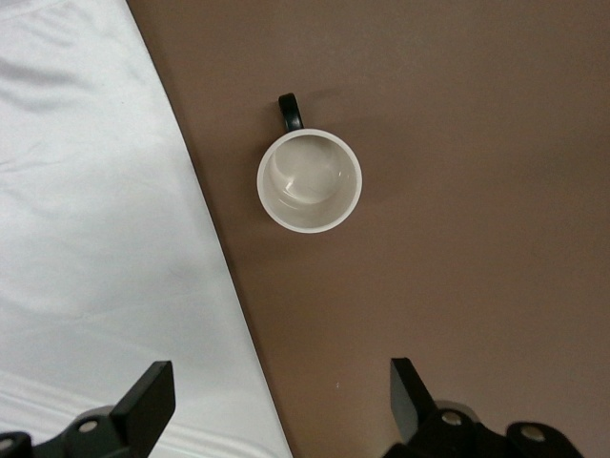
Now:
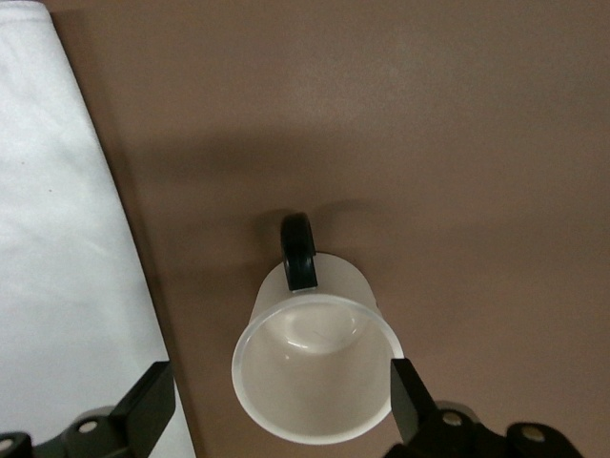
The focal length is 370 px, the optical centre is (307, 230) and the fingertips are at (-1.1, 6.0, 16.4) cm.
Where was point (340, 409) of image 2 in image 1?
[324, 216]
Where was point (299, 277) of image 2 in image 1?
[292, 127]
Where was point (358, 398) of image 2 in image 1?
[336, 211]
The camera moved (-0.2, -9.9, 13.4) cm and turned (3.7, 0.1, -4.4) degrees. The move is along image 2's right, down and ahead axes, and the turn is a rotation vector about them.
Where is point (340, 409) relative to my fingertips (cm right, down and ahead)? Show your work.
In image 1: (324, 216)
Lens distortion: small
Without the rotation = (324, 216) rotated by (-3.7, -0.1, 4.4) degrees = (323, 241)
Parallax in y = 241 - 409 = -168 px
Pixels from centre = 241 - 230 = 11 px
Depth = (focal length × move down - pixels from centre × move ahead) / parallax = (370 × (-9.9) - 11 × 13.4) / (-168) = (-3663 - 147.4) / (-168) = -3810.4 / (-168) = 22.7 cm
Right of the camera = (x - centre x) × depth / focal length = (340 - 307) × 22.7 / 370 = 2.0 cm
Down from the camera = (y - centre y) × depth / focal length = (409 - 230) × 22.7 / 370 = 11.0 cm
Offset = (right, down, depth) - fingertips = (2.0, 11.0, 22.7) - (-1.1, 6.0, 16.4) = (3.1, 5.0, 6.3) cm
Is that point where the fingertips would close? no
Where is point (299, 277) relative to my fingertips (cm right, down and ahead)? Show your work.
In image 1: (292, 127)
Lens distortion: small
Without the rotation = (292, 127) rotated by (-3.7, -0.1, 4.4) degrees = (299, 151)
Parallax in y = 151 - 277 = -126 px
Pixels from centre = 151 - 230 = -79 px
Depth = (focal length × move down - pixels from centre × move ahead) / parallax = (370 × (-9.9) - (-79) × 13.4) / (-126) = (-3663 - (-1058.6)) / (-126) = -2604.4 / (-126) = 20.7 cm
Right of the camera = (x - centre x) × depth / focal length = (299 - 307) × 20.7 / 370 = -0.4 cm
Down from the camera = (y - centre y) × depth / focal length = (277 - 230) × 20.7 / 370 = 2.6 cm
Offset = (right, down, depth) - fingertips = (-0.4, 2.6, 20.7) - (-1.1, 6.0, 16.4) = (0.7, -3.4, 4.3) cm
Is that point where the fingertips would close? no
